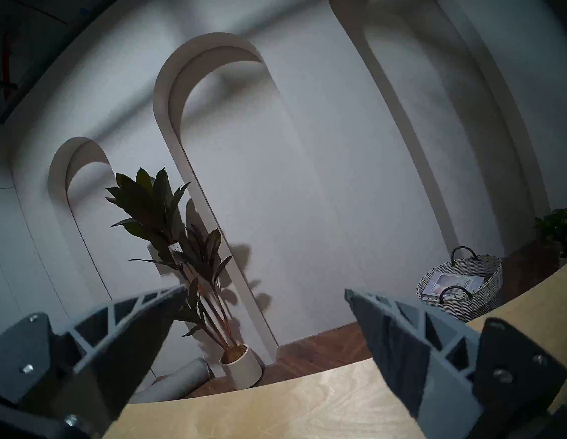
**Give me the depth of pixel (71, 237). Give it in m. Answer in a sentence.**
Pixel (71, 237) has a depth from the camera of 1.821 m.

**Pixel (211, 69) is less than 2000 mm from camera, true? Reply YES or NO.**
YES.

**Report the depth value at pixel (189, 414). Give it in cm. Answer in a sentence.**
The distance between the lens and pixel (189, 414) is 32.7 cm.

